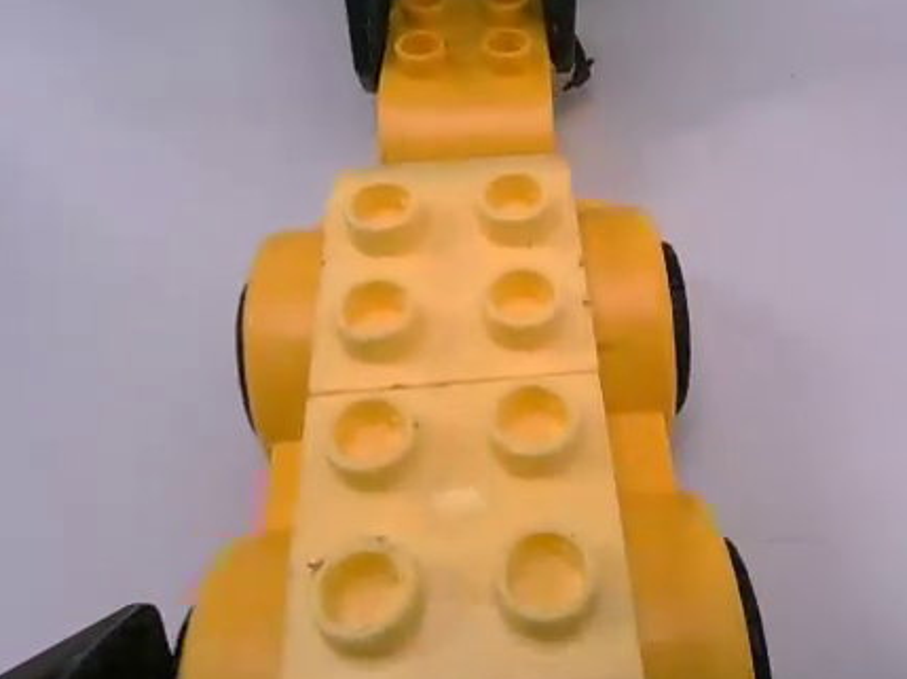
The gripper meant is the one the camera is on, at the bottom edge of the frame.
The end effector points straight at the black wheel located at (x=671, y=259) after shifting 0.01 metres right and 0.03 metres up.
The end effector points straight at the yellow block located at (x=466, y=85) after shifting 0.02 metres left and 0.05 metres up.
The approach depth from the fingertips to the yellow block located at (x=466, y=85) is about 0.08 metres.
